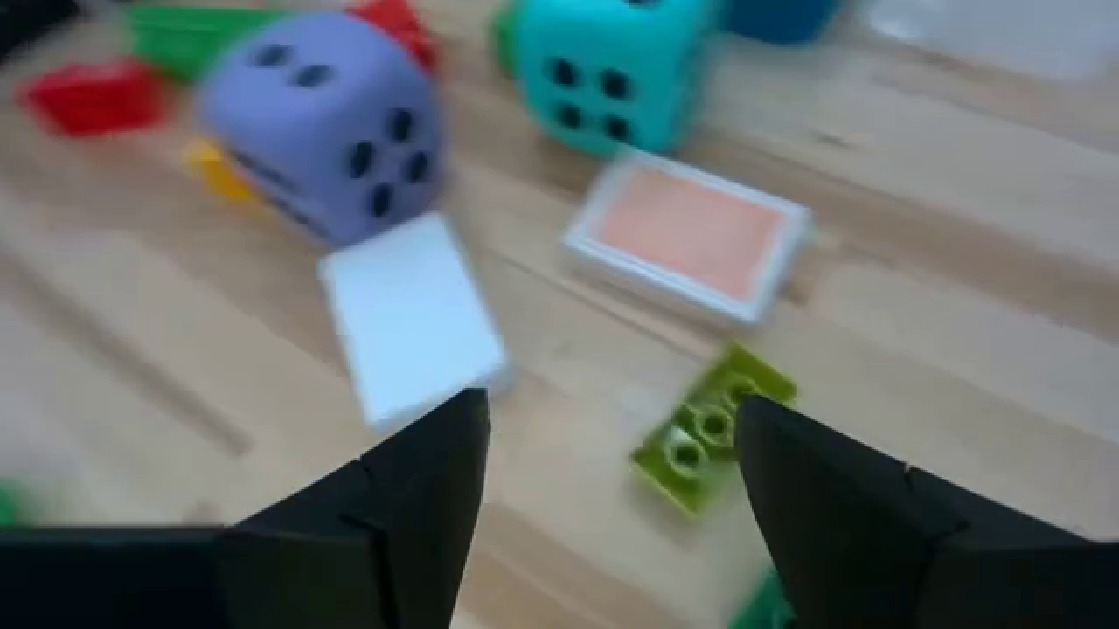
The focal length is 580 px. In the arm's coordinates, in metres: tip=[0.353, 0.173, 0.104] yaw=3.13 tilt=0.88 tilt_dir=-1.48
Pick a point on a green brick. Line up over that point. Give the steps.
Green brick: pixel (710, 428)
Where the gripper would land: (630, 523)
Offset right in the picture ≈ 0.032 m
Offset up in the picture ≈ 0.029 m
Picture right, in the arm's axes = (cos(yaw), sin(yaw)) = (cos(3.13), sin(3.13)) = (-1.000, 0.012)
Picture up, in the arm's axes = (-sin(yaw), cos(yaw)) = (-0.012, -1.000)
Move = offset right × picture right + offset up × picture up = 0.032 × (-1.000, 0.012) + 0.029 × (-0.012, -1.000) = (-0.032, -0.029) m
Target = tip + move = (0.353, 0.173) + (-0.032, -0.029) = (0.321, 0.144) m
Distance to move = √((-0.032)² + (-0.029)²) = 0.043 m
Lined up before the move (within 0.02 m)? 0.043 ≥ 0.02, so no
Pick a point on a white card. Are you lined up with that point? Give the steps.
White card: pixel (411, 324)
Where the gripper would land: (630, 523)
Offset right in the picture ≈ -0.087 m
Offset up in the picture ≈ 0.079 m
Picture right, in the arm's axes = (cos(yaw), sin(yaw)) = (cos(3.13), sin(3.13)) = (-1.000, 0.012)
Picture up, in the arm's axes = (-sin(yaw), cos(yaw)) = (-0.012, -1.000)
Move = offset right × picture right + offset up × picture up = -0.087 × (-1.000, 0.012) + 0.079 × (-0.012, -1.000) = (0.086, -0.080) m
Target = tip + move = (0.353, 0.173) + (0.086, -0.080) = (0.439, 0.093) m
Distance to move = √(0.086² + (-0.080)²) = 0.117 m
Lined up (within 0.02 m)? 0.117 ≥ 0.02, so no
